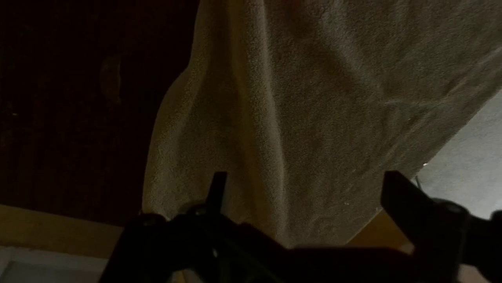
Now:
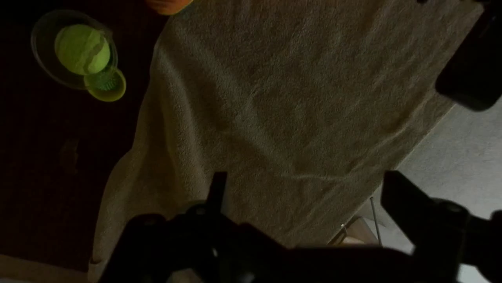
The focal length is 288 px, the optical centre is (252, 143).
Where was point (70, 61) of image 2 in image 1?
out of view
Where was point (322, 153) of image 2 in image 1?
[418, 70]
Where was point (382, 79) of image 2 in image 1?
out of view
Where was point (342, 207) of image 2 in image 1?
[429, 142]
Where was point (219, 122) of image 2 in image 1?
[299, 25]
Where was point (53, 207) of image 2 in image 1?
[94, 150]
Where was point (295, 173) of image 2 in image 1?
[382, 98]
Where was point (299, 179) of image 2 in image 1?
[385, 106]
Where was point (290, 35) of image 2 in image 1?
out of view
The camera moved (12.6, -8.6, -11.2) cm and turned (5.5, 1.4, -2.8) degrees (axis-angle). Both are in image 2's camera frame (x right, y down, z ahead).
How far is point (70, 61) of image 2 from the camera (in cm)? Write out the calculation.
Match in image 1: out of view, so can't triangulate
Depth ~ 36.7 cm
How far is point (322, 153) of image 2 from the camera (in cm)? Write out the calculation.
Match in image 1: (418, 70)
Lens distortion: small
Without the rotation = (418, 70) rotated by (-5.5, -1.4, 2.8) degrees = (408, 107)
Disparity in x = 408 - 322 = 86 px
Pixels from centre = 408 - 252 = 156 px
Depth = (focal length * move right - pixels from centre * move ahead) / disparity = (288 * 12.6 - 156 * (-11.2)) / 86 = (3628.8 - (-1747.2)) / 86 = 5376 / 86 = 62.5 cm
